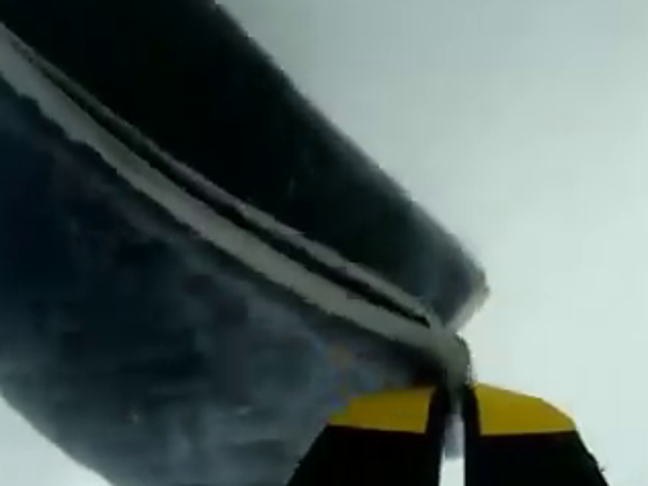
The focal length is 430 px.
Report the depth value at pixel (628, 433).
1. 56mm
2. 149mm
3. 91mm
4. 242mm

4

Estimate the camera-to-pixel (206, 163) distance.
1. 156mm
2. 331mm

1

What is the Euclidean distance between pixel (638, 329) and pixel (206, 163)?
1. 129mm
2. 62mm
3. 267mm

3

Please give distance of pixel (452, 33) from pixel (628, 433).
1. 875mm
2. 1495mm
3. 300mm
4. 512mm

3

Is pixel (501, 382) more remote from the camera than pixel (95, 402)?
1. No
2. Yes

2

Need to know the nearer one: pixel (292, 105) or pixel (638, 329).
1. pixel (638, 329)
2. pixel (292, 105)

2

